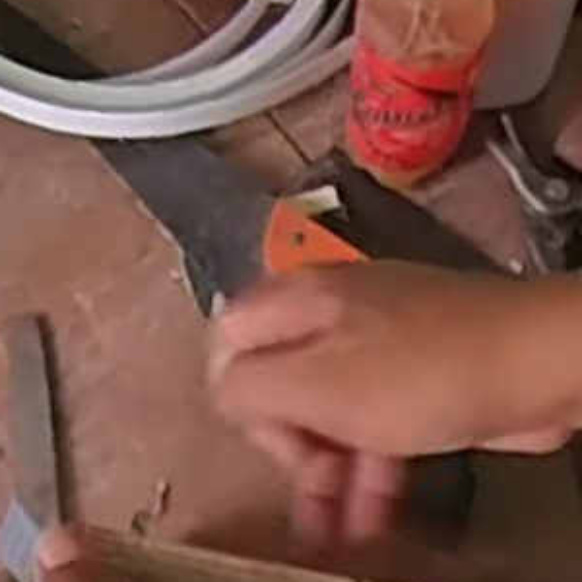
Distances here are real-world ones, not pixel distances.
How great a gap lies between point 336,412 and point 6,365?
256 mm

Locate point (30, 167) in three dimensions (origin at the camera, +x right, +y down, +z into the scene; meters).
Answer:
(-0.131, -0.062, 0.667)

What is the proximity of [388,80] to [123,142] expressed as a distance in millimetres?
154

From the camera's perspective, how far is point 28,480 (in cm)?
60.1

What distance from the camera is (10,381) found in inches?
24.09

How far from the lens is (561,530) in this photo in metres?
0.59

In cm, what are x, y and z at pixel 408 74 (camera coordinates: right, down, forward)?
(4.8, -9.0, 56.0)

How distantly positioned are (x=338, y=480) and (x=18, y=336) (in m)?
0.21

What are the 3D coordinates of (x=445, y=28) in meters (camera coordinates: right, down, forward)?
(0.061, -0.104, 0.537)

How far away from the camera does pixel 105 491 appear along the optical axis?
1.961ft

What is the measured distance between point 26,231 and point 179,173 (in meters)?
0.08

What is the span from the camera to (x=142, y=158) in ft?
2.17

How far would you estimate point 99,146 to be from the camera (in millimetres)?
658

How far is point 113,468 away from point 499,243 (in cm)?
21.4

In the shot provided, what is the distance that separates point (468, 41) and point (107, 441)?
239mm

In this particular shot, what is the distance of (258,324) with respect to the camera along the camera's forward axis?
44.0cm

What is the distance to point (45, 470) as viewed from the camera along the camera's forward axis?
1.987ft

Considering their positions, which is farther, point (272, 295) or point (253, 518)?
point (253, 518)

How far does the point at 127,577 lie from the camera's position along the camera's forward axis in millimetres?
439
